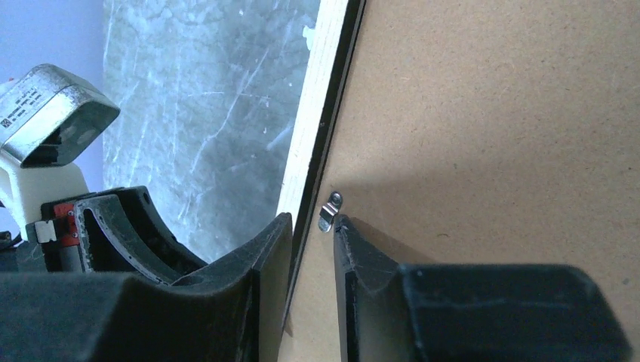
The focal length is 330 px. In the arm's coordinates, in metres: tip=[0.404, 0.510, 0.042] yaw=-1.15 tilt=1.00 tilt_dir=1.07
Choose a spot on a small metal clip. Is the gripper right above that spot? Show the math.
Small metal clip: at (336, 204)
Where the gripper would land: (338, 214)
Gap right in the image ≈ 0.000 m
Gap up in the image ≈ 0.004 m
Image right, in the arm's axes = (cos(yaw), sin(yaw)) = (cos(-1.15), sin(-1.15)) = (0.408, -0.913)
Image up, in the arm's axes = (-sin(yaw), cos(yaw)) = (0.913, 0.408)
Move = gap right × image right + gap up × image up = 0.000 × (0.408, -0.913) + 0.004 × (0.913, 0.408) = (0.004, 0.002) m
Target = tip + move = (0.404, 0.510) + (0.004, 0.002) = (0.408, 0.512) m
Length of the move = √(0.004² + 0.002²) = 0.004 m
Lined up (within 0.02 m)? 0.004 < 0.02, so yes
